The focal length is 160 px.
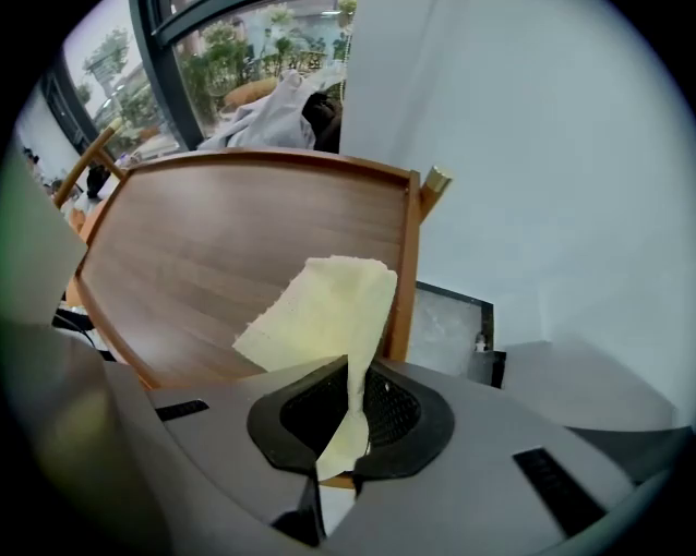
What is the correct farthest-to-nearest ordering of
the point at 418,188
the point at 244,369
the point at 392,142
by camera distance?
the point at 392,142, the point at 418,188, the point at 244,369

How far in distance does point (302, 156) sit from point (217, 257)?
5.81 inches

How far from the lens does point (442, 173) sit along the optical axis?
121 mm

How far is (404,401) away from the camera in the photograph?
0.063 metres

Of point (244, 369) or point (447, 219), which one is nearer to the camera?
point (244, 369)

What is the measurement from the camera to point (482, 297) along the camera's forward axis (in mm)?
775

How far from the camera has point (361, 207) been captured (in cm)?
15.9

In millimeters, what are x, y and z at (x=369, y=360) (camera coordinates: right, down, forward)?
(12, 49, 91)

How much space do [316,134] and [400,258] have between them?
465 millimetres

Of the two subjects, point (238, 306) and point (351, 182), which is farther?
point (351, 182)

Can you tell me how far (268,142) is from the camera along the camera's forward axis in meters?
0.286

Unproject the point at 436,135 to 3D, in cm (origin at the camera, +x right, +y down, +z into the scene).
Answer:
(16.1, -26.4, 22.2)

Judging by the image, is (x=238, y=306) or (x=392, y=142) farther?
(x=392, y=142)

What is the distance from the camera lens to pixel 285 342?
123 mm

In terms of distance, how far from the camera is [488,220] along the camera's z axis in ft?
1.161

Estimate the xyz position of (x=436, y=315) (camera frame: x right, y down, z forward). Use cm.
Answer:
(50.5, 21.6, 85.4)

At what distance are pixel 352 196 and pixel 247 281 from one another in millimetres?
132

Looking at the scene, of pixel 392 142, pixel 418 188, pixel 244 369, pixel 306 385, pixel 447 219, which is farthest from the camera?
pixel 447 219

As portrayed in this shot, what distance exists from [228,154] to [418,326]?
973 mm

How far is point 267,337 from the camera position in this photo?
4.90 inches

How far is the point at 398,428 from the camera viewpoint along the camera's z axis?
0.061 meters

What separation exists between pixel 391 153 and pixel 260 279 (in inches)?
13.34

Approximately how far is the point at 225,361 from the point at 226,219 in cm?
13.9
